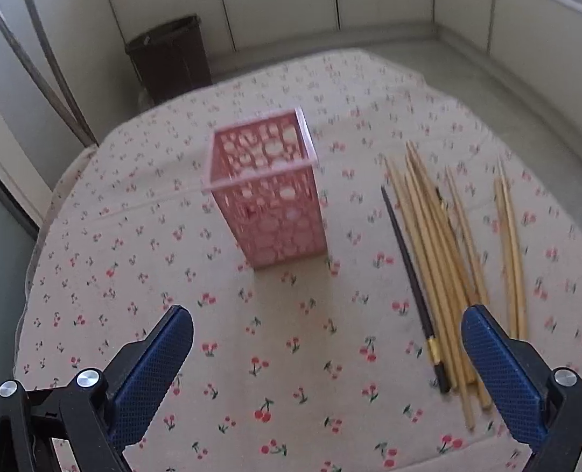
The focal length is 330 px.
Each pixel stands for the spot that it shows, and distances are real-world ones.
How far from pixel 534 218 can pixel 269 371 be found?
10.65 inches

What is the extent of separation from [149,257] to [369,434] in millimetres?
254

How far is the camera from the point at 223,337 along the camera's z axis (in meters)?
0.250

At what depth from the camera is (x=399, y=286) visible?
0.247 m

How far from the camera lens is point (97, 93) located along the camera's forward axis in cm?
79.0

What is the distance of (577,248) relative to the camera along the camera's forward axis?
22.0 cm

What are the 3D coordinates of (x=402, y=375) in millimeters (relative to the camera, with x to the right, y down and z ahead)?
(74, 97, 205)

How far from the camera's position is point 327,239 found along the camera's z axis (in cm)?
28.9

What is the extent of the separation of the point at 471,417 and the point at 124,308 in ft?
0.988

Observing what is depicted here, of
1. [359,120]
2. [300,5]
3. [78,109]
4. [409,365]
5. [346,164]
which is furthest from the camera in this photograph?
[300,5]

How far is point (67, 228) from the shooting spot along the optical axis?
37.8cm

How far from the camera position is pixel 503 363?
0.072 metres

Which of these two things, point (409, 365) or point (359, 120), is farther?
point (359, 120)

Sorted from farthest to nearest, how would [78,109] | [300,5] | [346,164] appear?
[300,5] > [78,109] > [346,164]

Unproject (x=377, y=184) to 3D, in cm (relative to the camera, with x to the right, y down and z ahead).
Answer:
(8.5, -5.1, 31.7)

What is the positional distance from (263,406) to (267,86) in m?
0.440

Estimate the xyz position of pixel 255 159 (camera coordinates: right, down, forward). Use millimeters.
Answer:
(-31, -65, 276)

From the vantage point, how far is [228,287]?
0.278 meters

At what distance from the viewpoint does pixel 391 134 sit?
0.359 m

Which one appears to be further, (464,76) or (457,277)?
(464,76)

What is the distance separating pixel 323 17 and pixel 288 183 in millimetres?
1125

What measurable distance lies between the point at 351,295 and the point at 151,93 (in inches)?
38.13

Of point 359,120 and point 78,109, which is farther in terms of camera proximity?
point 78,109
